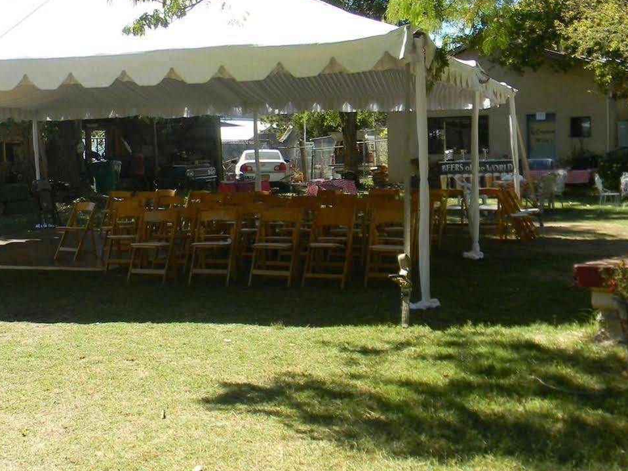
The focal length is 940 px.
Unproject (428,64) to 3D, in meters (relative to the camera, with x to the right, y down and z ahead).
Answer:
(0.88, -1.32, 7.32)

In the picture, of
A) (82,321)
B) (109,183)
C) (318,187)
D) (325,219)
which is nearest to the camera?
(82,321)

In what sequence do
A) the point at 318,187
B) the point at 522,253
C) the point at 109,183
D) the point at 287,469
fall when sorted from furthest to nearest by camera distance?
the point at 109,183
the point at 318,187
the point at 522,253
the point at 287,469

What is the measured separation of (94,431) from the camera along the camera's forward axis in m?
4.42

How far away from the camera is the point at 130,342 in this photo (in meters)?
6.39

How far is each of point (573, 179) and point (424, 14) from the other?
16040 millimetres

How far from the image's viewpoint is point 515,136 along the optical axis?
13724 mm

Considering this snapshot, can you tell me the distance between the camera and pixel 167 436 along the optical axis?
436 centimetres

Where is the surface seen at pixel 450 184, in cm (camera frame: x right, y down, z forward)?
(248, -94, 1748)

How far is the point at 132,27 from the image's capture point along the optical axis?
739 centimetres

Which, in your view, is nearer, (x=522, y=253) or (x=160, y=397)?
(x=160, y=397)

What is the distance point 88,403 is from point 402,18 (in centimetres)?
445

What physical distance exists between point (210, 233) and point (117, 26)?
8.35 feet

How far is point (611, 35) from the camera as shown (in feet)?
68.5

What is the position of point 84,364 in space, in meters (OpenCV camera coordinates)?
(-1.41, 0.79, 5.76)

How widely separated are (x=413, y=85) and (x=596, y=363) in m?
4.62

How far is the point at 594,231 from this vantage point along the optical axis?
13.6 meters

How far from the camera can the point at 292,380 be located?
5.39 m

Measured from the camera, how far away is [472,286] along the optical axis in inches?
345

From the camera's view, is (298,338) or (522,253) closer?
(298,338)

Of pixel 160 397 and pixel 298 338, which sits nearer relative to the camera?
pixel 160 397

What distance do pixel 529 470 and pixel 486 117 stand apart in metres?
23.7

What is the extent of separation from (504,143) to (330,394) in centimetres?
2185
